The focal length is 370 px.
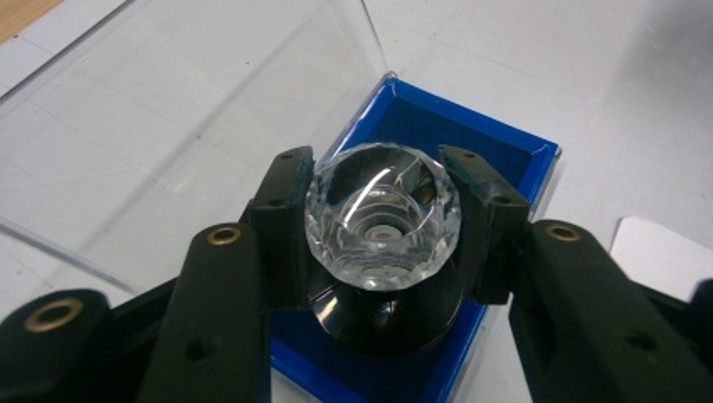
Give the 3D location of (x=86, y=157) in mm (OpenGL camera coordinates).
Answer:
(-136, 23, -182)

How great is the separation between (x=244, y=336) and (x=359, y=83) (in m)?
0.166

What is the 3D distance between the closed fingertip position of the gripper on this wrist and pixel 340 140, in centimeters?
5.6

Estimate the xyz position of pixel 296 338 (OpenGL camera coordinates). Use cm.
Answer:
(-2.1, -4.7, -12.6)

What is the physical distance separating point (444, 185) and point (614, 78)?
15.8 cm

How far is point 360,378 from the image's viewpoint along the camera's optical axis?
0.120m

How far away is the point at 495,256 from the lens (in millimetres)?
84

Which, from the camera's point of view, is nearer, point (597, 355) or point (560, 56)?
point (597, 355)

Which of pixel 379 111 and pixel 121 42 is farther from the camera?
pixel 121 42

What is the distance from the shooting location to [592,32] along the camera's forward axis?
205mm

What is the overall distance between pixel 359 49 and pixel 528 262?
0.548 ft

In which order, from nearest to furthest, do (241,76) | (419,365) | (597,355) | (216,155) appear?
(597,355)
(419,365)
(216,155)
(241,76)

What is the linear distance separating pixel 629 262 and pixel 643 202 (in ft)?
0.100

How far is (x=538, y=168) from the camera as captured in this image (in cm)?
15.1

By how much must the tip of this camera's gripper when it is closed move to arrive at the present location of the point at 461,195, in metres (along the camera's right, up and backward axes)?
(0.022, -0.003, 0.013)

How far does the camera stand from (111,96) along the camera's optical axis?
0.199 metres

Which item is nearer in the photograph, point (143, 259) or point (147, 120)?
point (143, 259)

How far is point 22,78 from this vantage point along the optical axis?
0.683 feet

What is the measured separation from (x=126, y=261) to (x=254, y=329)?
0.132 metres

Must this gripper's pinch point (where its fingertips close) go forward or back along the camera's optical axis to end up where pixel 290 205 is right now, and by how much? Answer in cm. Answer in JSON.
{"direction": "back", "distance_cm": 2.6}

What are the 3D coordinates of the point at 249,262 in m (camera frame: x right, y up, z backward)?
(-0.021, -0.012, -0.070)

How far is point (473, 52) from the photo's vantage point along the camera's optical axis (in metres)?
0.202

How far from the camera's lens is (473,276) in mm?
88

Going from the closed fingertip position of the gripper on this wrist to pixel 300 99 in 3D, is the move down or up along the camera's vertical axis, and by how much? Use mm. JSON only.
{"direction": "up", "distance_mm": 49}

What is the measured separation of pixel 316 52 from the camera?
207 mm

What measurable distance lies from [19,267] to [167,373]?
163mm

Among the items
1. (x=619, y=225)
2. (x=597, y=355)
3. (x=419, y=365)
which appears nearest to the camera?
(x=597, y=355)
